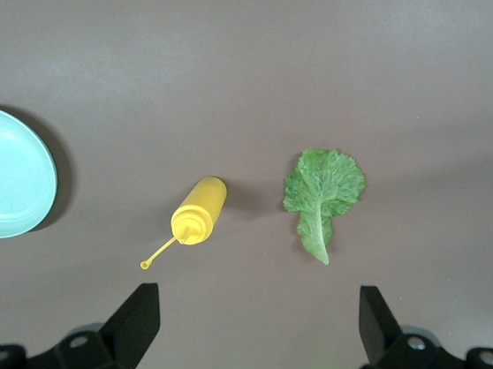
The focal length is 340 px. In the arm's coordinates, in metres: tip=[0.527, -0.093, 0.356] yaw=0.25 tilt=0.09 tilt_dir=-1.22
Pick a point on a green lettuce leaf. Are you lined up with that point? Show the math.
Green lettuce leaf: at (322, 190)
Where the gripper would land: (273, 160)
Gap right in the picture ≈ 0.072 m
Gap up in the picture ≈ -0.042 m
Picture right, in the arm's axes = (cos(yaw), sin(yaw)) = (cos(0.25), sin(0.25)) = (0.969, 0.247)
Picture up, in the arm's axes = (-sin(yaw), cos(yaw)) = (-0.247, 0.969)
Move = gap right · picture right + gap up · picture up = 0.072 · (0.969, 0.247) + (-0.042) · (-0.247, 0.969) = (0.080, -0.023) m
Goal = tip + move = (0.527, -0.093) + (0.080, -0.023) = (0.607, -0.116) m
Length of the move = √(0.080² + (-0.023)²) = 0.083 m
Lined up (within 0.02 m)? 0.083 ≥ 0.02, so no
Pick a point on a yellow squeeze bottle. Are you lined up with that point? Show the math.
Yellow squeeze bottle: at (200, 210)
Where the gripper would land: (273, 160)
Gap right in the picture ≈ -0.079 m
Gap up in the picture ≈ -0.030 m
Picture right, in the arm's axes = (cos(yaw), sin(yaw)) = (cos(0.25), sin(0.25)) = (0.969, 0.247)
Picture up, in the arm's axes = (-sin(yaw), cos(yaw)) = (-0.247, 0.969)
Move = gap right · picture right + gap up · picture up = -0.079 · (0.969, 0.247) + (-0.030) · (-0.247, 0.969) = (-0.069, -0.049) m
Goal = tip + move = (0.527, -0.093) + (-0.069, -0.049) = (0.458, -0.142) m
Length of the move = √((-0.069)² + (-0.049)²) = 0.085 m
Lined up (within 0.02 m)? 0.085 ≥ 0.02, so no
